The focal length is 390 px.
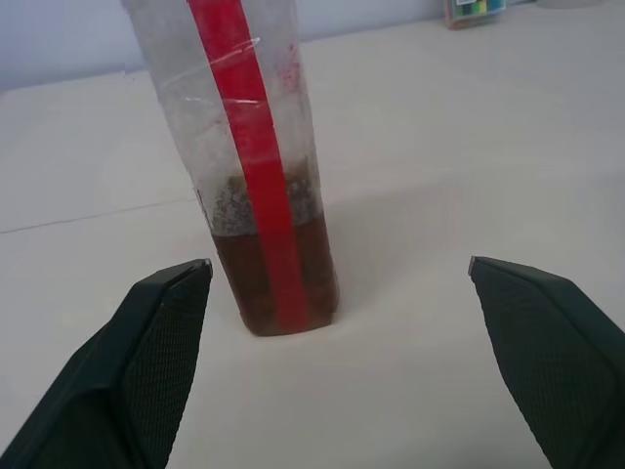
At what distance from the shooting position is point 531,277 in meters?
0.077

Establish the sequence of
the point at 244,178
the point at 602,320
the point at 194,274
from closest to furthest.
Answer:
the point at 602,320 → the point at 194,274 → the point at 244,178

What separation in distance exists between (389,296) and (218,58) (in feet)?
0.407

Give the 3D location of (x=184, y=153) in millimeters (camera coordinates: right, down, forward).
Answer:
(-42, -26, 124)

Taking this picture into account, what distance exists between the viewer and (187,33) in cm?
10.3

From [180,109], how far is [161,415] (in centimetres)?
8.5

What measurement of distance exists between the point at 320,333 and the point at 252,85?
0.357 feet

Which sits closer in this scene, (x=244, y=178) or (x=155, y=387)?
(x=155, y=387)

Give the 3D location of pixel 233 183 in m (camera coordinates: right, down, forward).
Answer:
(-0.026, -0.017, 0.128)

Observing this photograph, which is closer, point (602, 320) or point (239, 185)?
point (602, 320)

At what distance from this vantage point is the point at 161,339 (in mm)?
69

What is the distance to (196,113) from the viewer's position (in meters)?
0.115

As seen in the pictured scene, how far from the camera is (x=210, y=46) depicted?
0.344 ft

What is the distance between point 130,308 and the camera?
7.0 cm

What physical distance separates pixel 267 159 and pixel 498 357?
3.37 inches

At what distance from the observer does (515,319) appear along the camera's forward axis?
8.2 cm

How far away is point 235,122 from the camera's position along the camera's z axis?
0.117m

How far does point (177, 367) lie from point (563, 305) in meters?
0.073

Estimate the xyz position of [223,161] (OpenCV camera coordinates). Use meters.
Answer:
(-0.029, -0.024, 0.124)

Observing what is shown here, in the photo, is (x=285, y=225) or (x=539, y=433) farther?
(x=285, y=225)

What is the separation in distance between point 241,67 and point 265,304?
3.56 inches

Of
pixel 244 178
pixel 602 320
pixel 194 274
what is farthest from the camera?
pixel 244 178

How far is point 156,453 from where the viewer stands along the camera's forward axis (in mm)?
66
